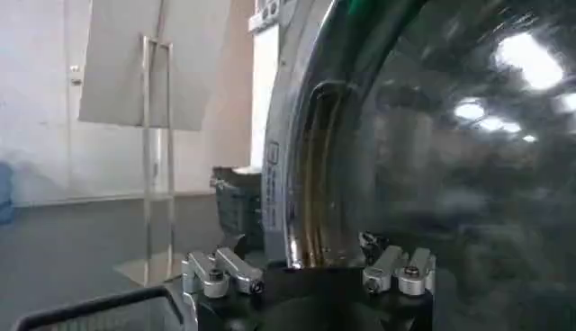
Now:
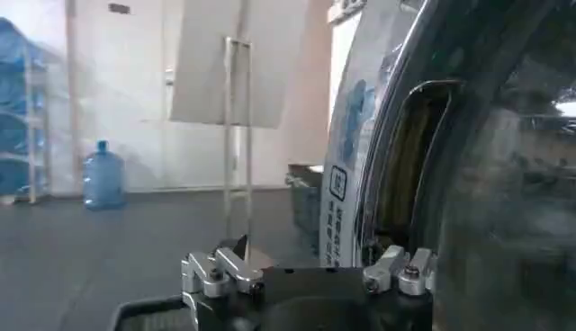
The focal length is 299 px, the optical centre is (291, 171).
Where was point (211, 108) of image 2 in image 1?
[128, 108]
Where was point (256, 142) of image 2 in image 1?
[177, 147]
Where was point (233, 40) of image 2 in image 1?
[151, 40]
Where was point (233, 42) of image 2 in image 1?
[151, 42]
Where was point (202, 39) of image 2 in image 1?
[115, 36]
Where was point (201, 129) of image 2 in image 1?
[114, 133]
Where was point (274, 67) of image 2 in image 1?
[194, 70]
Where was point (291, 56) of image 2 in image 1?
[211, 60]
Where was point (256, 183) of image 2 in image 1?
[178, 189]
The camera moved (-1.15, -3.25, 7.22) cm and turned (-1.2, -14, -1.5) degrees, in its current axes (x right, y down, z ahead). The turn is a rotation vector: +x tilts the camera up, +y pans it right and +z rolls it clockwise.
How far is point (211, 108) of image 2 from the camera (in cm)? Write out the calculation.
Match in image 1: (128, 108)
Lens distortion: small
Corrected for the turn = (128, 108) rotated by (1.2, 14, 1.5) degrees = (214, 105)
Disparity in x = 214 − 211 = 3 px, too small to triangulate
Depth by eye ≈ 137.8 cm
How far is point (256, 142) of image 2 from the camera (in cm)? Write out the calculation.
Match in image 1: (177, 147)
Lens distortion: small
Corrected for the turn = (177, 147) rotated by (1.2, 14, 1.5) degrees = (256, 140)
Disparity in y = 140 − 142 = -2 px, too small to triangulate
Depth by eye ≈ 320.5 cm
